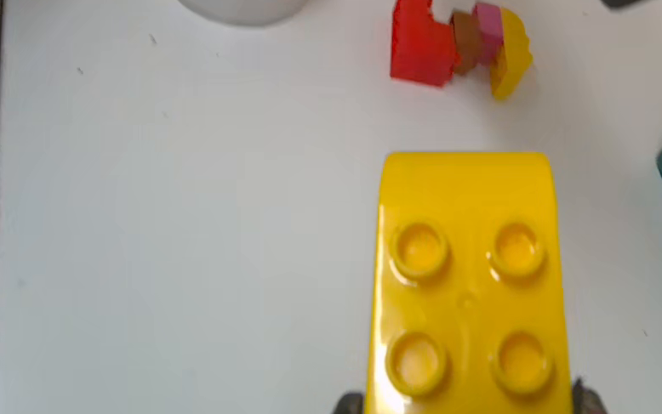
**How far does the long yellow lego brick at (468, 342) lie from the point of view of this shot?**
Approx. 9.2 cm

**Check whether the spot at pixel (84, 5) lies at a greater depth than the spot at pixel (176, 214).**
Yes

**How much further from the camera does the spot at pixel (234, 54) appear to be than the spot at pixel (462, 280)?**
Approx. 29.0 cm

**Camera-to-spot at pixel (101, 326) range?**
Approx. 29.8 cm

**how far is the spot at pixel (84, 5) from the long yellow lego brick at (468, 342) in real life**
Approx. 36.3 cm

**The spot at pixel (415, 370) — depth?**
Approx. 9.3 cm

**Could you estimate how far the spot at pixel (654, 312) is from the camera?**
Approx. 34.4 cm

